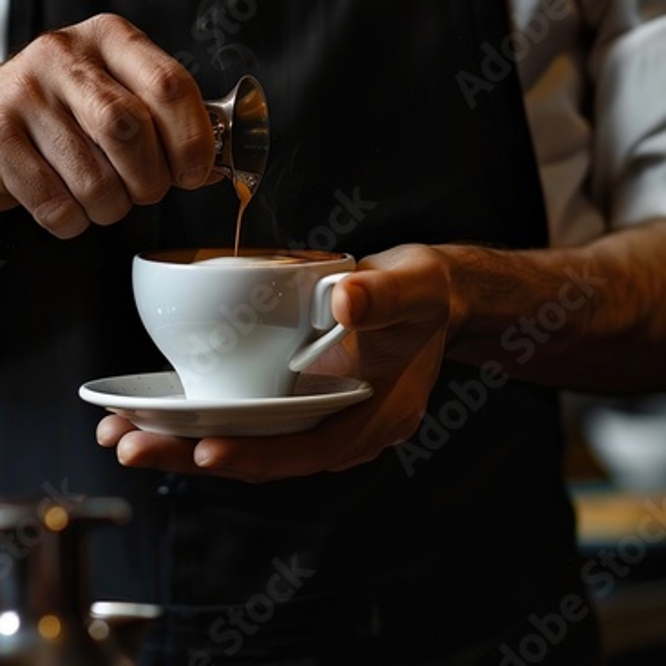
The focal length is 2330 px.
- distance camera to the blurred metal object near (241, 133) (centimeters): 108.7
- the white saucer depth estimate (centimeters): 106.8
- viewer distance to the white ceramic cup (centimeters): 111.8
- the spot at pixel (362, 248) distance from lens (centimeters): 115.3
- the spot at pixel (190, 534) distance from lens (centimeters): 125.9
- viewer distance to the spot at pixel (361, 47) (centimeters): 125.7
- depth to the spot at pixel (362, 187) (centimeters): 116.2
